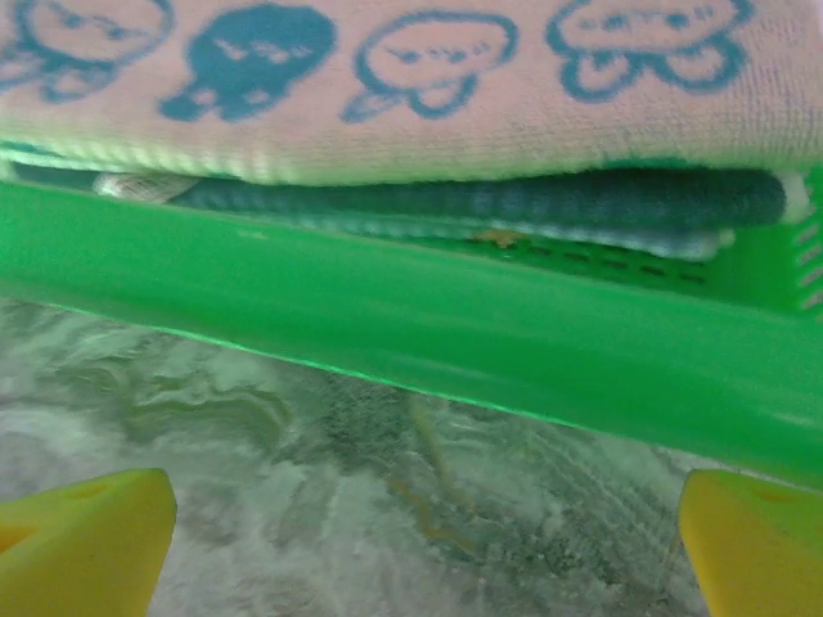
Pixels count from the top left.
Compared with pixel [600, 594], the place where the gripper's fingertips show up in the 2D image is higher.
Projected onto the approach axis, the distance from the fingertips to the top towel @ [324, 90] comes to 88 mm.
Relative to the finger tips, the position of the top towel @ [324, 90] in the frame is higher.
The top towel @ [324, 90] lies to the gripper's left.
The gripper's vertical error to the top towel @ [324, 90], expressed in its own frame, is 66 mm up.
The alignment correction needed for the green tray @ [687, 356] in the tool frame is 37 mm to the right and 35 mm up.
